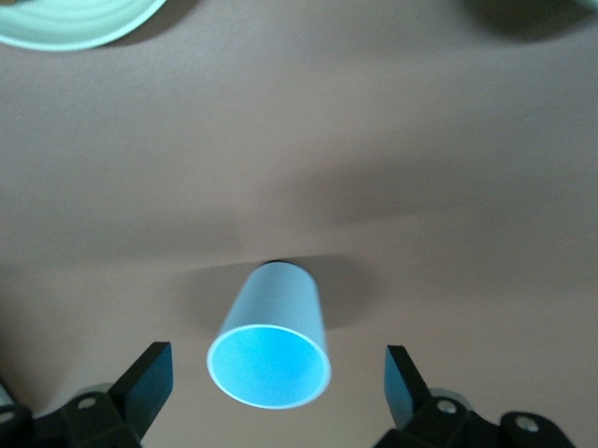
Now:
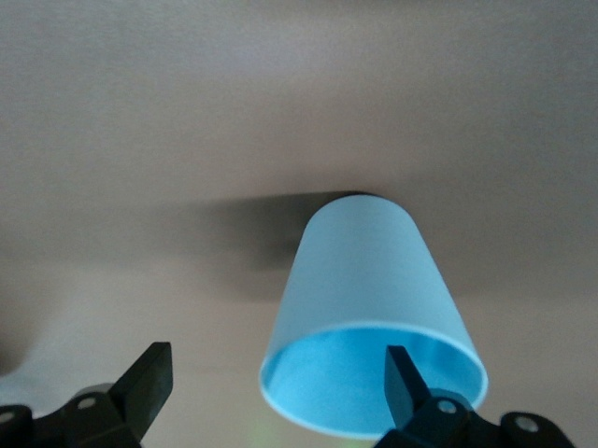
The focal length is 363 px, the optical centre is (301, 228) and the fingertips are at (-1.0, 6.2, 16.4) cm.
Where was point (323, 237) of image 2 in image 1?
[251, 287]
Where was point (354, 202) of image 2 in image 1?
[274, 266]
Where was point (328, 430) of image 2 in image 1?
[250, 401]
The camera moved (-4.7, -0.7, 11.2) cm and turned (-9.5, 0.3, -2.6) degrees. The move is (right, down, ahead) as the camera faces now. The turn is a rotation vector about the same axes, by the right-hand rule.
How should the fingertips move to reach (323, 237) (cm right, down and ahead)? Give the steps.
In image 1: (251, 287)
Lens distortion: small
With the camera's turn undone = (251, 287) rotated by (9.5, -0.3, 2.6) degrees = (248, 224)
Shift in x = 248 - 323 = -75 px
Pixels from centre = 248 - 301 = -53 px
Depth = (focal length * move right - pixels from centre * move ahead) / shift = (363 * (-4.7) - (-53) * 11.2) / (-75) = (-1706.1 - (-593.6)) / (-75) = -1112.5 / (-75) = 14.8 cm
Right of the camera = (x - centre x) * depth / focal length = (323 - 301) * 14.8 / 363 = 0.9 cm
Down from the camera = (y - centre y) * depth / focal length = (237 - 228) * 14.8 / 363 = 0.4 cm
Offset = (right, down, depth) - fingertips = (0.9, 0.4, 14.8) - (-1.0, 6.2, 16.4) = (1.9, -5.8, -1.6) cm
Would the fingertips close on that exact spot? no
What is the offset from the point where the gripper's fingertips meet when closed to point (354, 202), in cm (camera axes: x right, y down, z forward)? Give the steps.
In image 1: (274, 266)
Lens distortion: small
With the camera's turn undone = (274, 266) rotated by (9.5, -0.3, 2.6) degrees = (272, 204)
Shift in x = 272 - 354 = -82 px
Pixels from centre = 272 - 301 = -29 px
Depth = (focal length * move right - pixels from centre * move ahead) / shift = (363 * (-4.7) - (-29) * 11.2) / (-82) = (-1706.1 - (-324.8)) / (-82) = -1381.3 / (-82) = 16.8 cm
Right of the camera = (x - centre x) * depth / focal length = (354 - 301) * 16.8 / 363 = 2.5 cm
Down from the camera = (y - centre y) * depth / focal length = (202 - 228) * 16.8 / 363 = -1.2 cm
Offset = (right, down, depth) - fingertips = (2.5, -1.2, 16.8) - (-1.0, 6.2, 16.4) = (3.5, -7.4, 0.4) cm
Would the fingertips close on that exact spot? no
